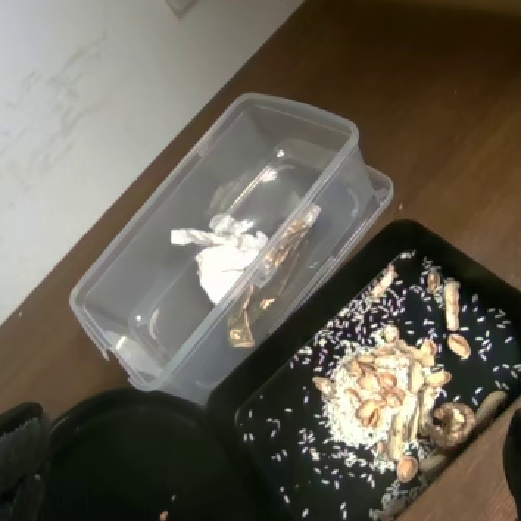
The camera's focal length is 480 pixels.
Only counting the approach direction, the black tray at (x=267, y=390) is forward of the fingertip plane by 0.300 m.
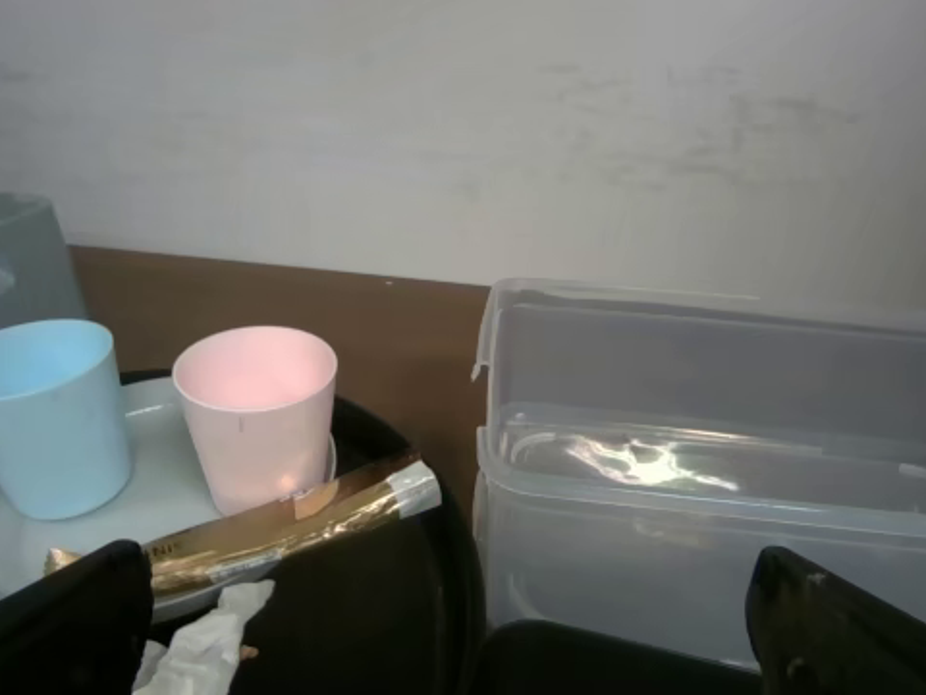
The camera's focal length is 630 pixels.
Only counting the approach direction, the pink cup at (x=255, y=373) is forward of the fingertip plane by 0.225 m.
